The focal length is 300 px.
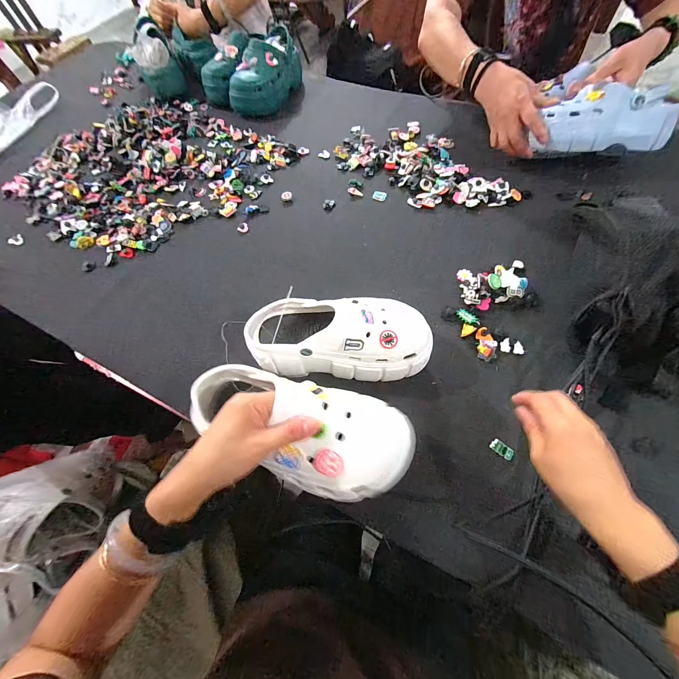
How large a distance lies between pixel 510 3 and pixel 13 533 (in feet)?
4.54

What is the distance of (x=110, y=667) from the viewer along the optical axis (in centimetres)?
51.5

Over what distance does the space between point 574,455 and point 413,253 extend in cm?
38.8

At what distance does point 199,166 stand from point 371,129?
0.42 meters

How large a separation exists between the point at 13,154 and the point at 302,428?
1.20 metres

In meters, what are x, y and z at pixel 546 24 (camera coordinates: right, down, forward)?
(0.482, -0.736, 0.690)

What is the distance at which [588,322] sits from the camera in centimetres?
38.2

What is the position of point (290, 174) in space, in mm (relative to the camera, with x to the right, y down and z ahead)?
(-110, -370, 664)

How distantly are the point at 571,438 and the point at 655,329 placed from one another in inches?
9.79

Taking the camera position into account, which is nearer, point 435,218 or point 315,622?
point 315,622

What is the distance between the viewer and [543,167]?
0.62m

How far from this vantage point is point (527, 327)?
447mm

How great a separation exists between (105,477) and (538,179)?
1048 millimetres

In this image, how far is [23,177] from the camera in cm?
68.9

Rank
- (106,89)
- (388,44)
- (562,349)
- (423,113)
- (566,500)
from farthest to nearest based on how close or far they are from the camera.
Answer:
(388,44) → (106,89) → (423,113) → (562,349) → (566,500)

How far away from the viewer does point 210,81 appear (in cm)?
77.5

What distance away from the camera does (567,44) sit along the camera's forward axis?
0.70m

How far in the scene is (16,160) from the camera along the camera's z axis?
83.5 centimetres

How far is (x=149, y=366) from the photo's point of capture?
0.51 m

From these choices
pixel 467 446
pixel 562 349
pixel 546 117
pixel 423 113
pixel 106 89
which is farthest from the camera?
pixel 106 89

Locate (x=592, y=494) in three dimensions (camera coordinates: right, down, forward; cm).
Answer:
(21.6, 13.2, 25.2)

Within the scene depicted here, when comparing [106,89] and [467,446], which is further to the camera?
[106,89]
